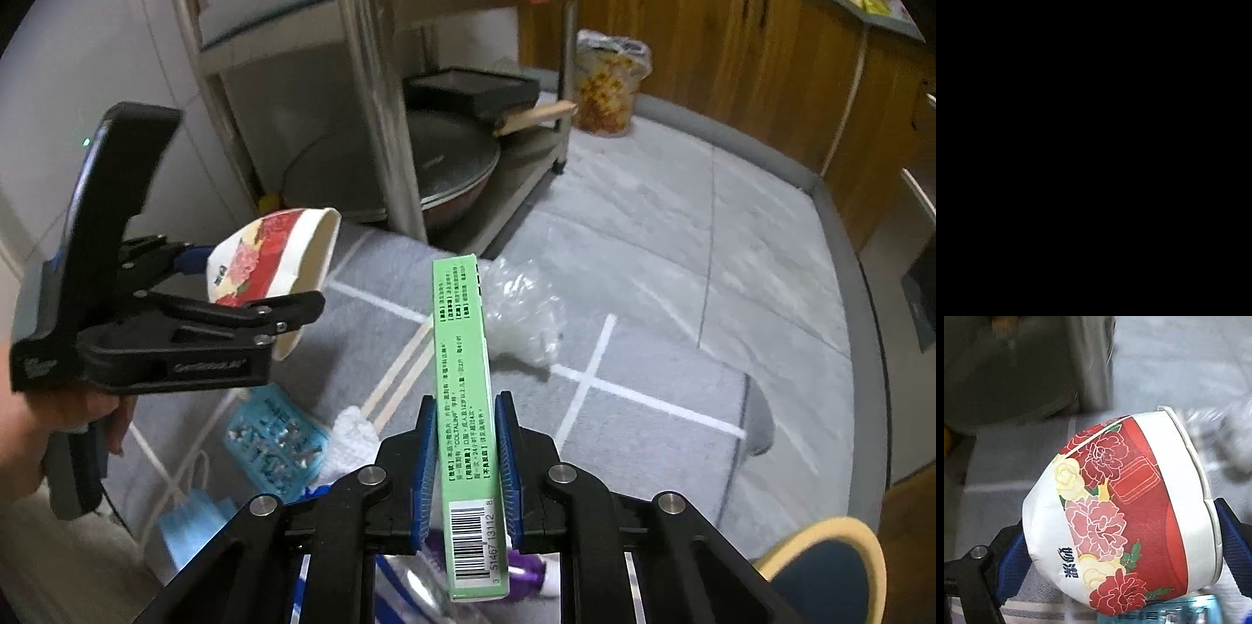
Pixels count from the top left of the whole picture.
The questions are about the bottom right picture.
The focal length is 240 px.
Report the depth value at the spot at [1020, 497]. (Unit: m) 0.23m
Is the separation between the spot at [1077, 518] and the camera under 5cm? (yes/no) no
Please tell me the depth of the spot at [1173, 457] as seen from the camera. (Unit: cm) 10cm
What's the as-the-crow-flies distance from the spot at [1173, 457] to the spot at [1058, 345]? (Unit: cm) 32cm
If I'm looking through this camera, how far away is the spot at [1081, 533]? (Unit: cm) 9cm
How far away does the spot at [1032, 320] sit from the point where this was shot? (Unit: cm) 40cm
